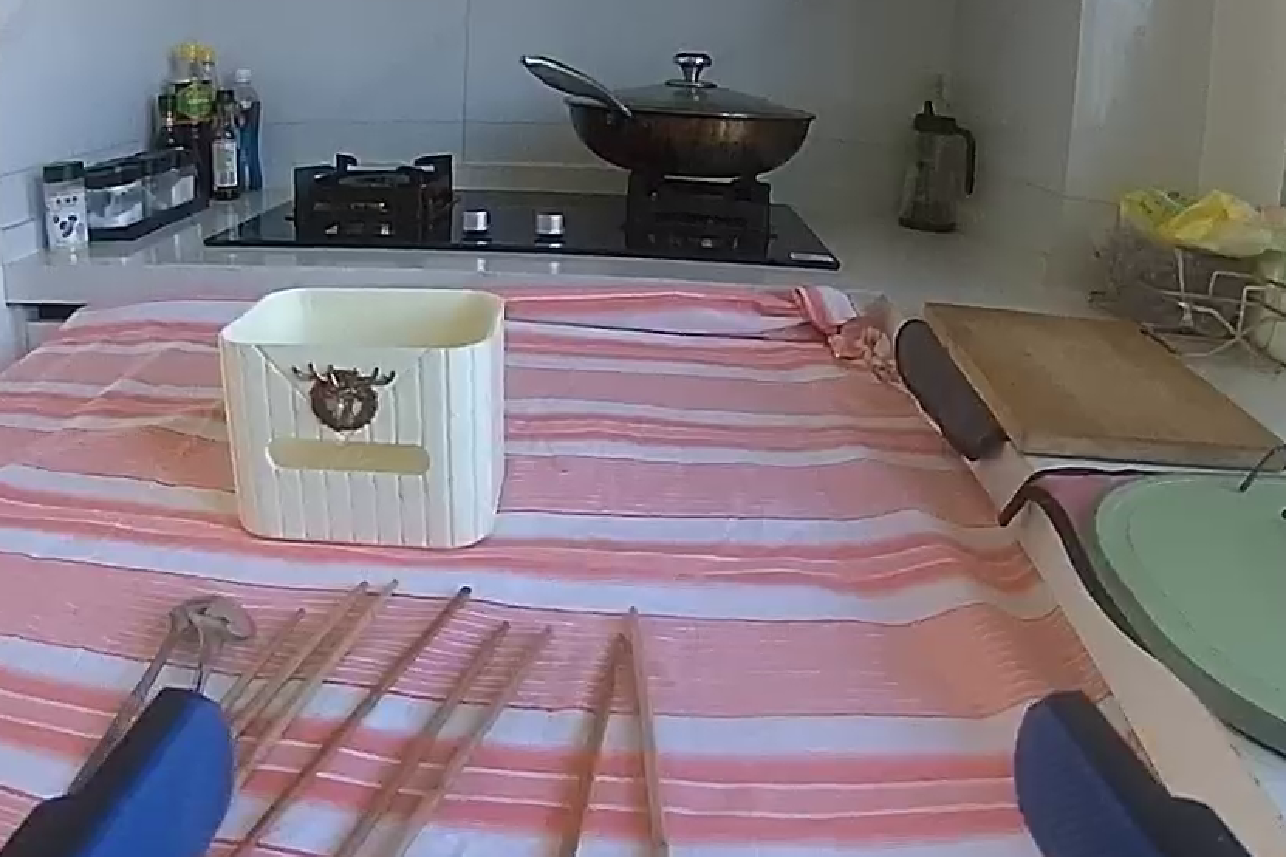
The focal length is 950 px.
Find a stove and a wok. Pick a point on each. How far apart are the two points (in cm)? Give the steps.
Stove: pixel (347, 204), depth ≈ 118.3 cm
Wok: pixel (692, 127), depth ≈ 107.7 cm
Difference across the image ≈ 44.4 cm
Depth difference = 118.3 − 107.7 = 10.6 cm
Straight-line distance = √(difference across the image² + depth difference²) = √(44.4² + 10.6²) = 45.6 cm
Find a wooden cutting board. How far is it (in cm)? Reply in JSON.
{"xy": [1070, 385], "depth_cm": 63.8}
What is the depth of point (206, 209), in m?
1.297
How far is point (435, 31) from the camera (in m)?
1.419
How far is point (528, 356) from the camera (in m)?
0.875
